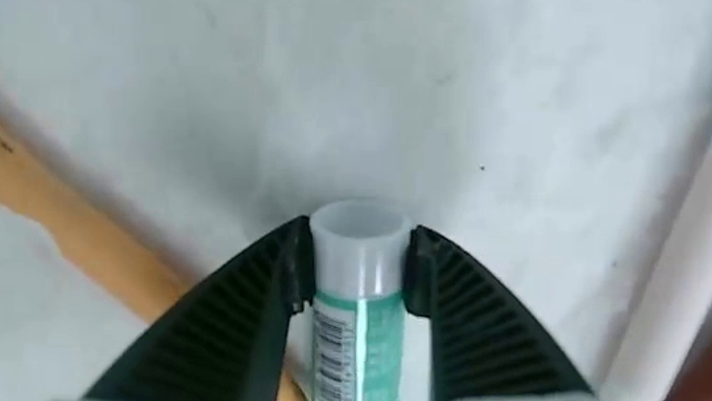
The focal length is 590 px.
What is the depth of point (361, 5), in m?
0.126
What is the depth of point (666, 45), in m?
0.132
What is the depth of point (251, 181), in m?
0.142
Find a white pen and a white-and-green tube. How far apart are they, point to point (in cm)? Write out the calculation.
White pen: pixel (711, 271), depth ≈ 14.3 cm
White-and-green tube: pixel (355, 335), depth ≈ 12.7 cm
Difference across the image ≈ 8.6 cm
Depth difference = 14.3 - 12.7 = 1.6 cm
Distance = √(difference across the image² + depth difference²) = √(8.6² + 1.6²) = 8.7 cm
